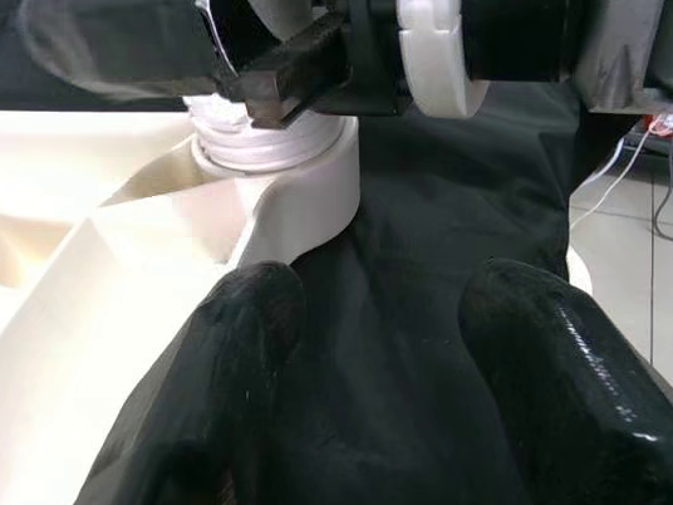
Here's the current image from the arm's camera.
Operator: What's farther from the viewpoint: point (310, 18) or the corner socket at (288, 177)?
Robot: the corner socket at (288, 177)
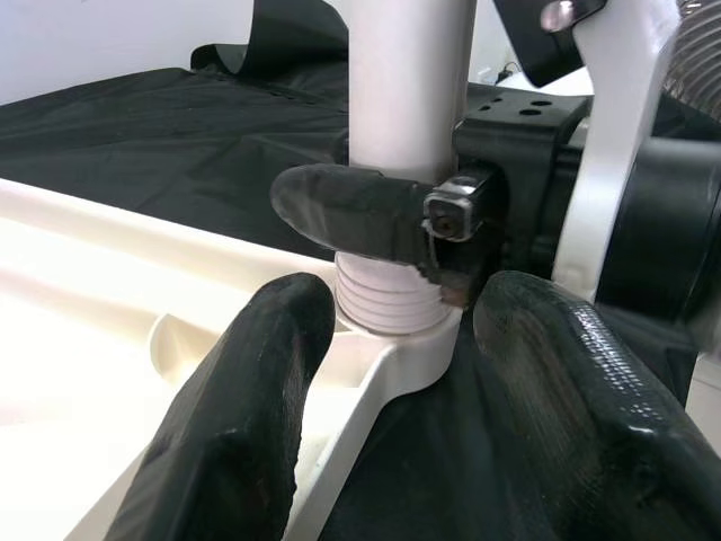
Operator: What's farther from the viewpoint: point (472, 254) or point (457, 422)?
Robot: point (457, 422)
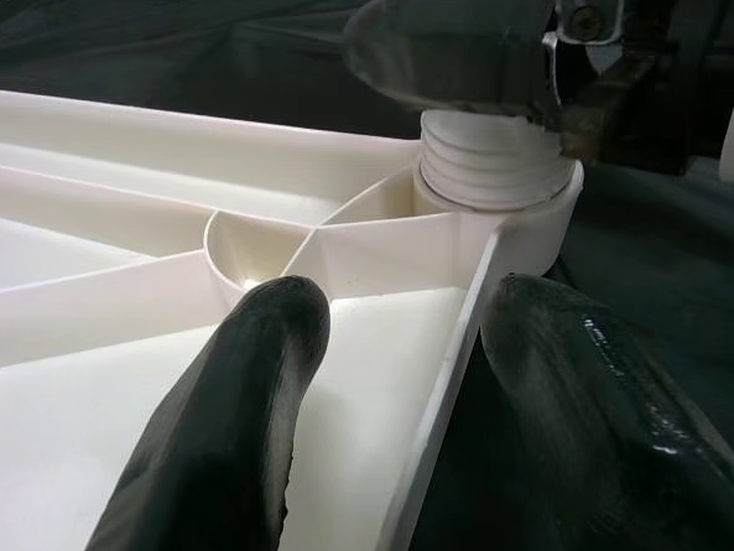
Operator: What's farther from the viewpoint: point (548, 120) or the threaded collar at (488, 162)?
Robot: the threaded collar at (488, 162)
